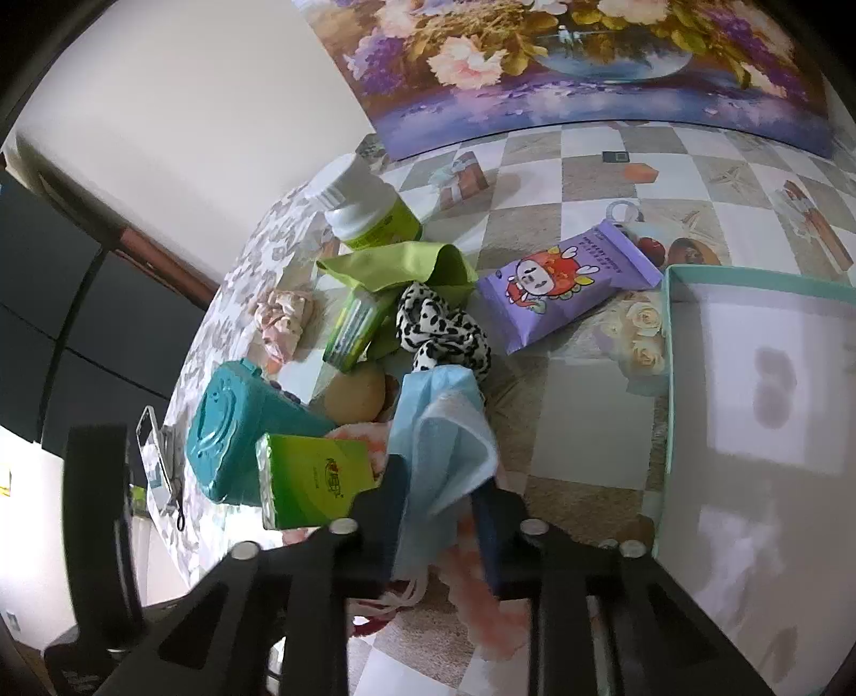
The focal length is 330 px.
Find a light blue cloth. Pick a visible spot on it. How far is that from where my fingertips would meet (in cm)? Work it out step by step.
Where the fingertips would meet: at (436, 468), depth ~ 12.9 cm
Light blue cloth: at (444, 438), depth ~ 11.2 cm
Forward = object depth - fingertip depth = 11.2 - 12.9 = -1.7 cm
Right of the fingertips ~ 0.3 cm
Down from the fingertips ~ -1.5 cm
Distance = sqrt(forward**2 + right**2 + down**2) = sqrt((-1.7)**2 + 0.3**2 + (-1.5)**2) = 2.3 cm
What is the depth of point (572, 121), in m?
0.248
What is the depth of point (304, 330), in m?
0.306
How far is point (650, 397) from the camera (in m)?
0.141
